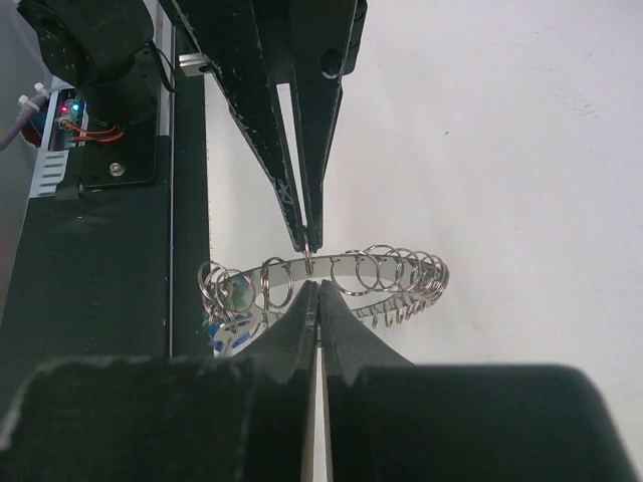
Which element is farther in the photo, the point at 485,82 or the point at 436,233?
the point at 485,82

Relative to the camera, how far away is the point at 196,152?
41.5 cm

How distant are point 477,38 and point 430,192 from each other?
28.1 cm

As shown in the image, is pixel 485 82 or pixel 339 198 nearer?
pixel 339 198

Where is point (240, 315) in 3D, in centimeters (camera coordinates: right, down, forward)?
(-4.5, 3.8, 21.5)

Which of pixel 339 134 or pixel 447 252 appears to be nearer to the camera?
pixel 447 252

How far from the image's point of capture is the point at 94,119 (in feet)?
1.315

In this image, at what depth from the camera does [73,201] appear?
36.6cm

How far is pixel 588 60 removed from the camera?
53.1cm

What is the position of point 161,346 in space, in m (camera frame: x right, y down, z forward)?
(-0.130, 0.081, 0.315)

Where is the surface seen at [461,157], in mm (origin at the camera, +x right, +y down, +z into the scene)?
(155, -99, 435)

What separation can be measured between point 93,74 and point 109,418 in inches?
15.33

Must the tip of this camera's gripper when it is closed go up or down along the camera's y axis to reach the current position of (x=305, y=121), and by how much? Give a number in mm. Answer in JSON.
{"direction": "up", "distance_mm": 61}

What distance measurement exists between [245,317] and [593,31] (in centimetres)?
65.8

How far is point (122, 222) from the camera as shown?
36.1cm

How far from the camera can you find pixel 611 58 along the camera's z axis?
0.537m

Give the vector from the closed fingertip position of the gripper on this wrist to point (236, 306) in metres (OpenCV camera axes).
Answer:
(-0.045, 0.015, 0.060)

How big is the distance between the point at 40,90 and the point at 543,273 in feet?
1.836

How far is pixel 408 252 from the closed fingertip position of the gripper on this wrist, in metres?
0.240

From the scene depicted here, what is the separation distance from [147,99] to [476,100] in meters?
0.380

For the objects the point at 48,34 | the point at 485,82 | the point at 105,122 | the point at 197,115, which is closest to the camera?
the point at 48,34

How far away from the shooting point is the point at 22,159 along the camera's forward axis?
38.9 cm

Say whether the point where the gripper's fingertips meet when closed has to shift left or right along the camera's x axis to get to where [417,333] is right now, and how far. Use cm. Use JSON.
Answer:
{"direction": "right", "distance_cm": 8.3}

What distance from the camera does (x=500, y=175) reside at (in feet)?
1.403

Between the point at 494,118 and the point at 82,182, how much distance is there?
45.5 cm

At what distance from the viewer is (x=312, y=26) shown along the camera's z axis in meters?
0.114

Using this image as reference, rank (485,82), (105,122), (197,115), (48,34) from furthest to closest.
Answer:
(485,82) > (197,115) > (105,122) > (48,34)
